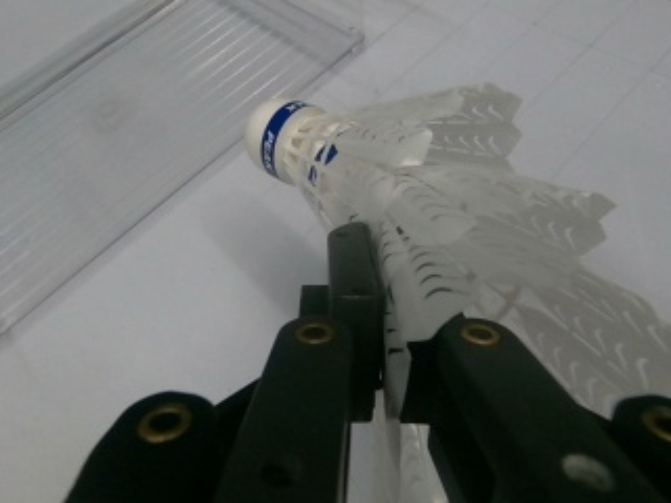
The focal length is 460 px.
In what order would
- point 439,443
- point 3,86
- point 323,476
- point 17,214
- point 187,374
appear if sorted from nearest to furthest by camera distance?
1. point 323,476
2. point 439,443
3. point 187,374
4. point 17,214
5. point 3,86

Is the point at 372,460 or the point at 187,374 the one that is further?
the point at 187,374

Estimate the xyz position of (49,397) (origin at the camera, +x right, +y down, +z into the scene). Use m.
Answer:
(-0.112, 0.057, 0.176)

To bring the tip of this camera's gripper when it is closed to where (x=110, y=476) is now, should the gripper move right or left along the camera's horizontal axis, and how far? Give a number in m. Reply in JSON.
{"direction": "left", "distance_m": 0.033}

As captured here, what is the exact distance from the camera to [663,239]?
0.171 m

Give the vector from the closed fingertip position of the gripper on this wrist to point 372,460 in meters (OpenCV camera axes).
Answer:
(0.003, 0.061, 0.036)

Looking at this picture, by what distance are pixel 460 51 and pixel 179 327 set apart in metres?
0.192

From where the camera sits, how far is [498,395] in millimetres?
59

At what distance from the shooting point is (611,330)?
0.152 metres

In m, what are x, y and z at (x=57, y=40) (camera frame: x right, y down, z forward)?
(-0.179, -0.136, 0.291)

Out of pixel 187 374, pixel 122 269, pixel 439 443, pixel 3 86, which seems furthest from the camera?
pixel 3 86

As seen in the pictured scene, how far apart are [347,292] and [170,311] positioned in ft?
0.415

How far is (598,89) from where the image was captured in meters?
0.211

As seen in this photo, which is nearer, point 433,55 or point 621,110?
point 621,110

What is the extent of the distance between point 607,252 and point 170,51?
0.822 feet

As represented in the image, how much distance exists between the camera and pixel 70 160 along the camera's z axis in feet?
0.773

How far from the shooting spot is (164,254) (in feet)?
0.658

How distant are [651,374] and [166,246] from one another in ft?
0.619

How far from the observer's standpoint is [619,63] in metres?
0.216

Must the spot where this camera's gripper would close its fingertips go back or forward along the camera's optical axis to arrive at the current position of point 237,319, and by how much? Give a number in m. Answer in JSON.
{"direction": "forward", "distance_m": 0.068}

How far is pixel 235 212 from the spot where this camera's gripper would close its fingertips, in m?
0.111

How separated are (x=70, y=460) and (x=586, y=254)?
20.5cm

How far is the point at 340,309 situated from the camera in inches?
3.19

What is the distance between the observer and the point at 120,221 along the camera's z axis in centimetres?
21.2

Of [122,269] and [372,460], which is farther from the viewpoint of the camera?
[122,269]

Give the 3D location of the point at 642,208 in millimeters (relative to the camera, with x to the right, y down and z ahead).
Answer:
(121, -17, 179)

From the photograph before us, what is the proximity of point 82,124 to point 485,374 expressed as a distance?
258mm
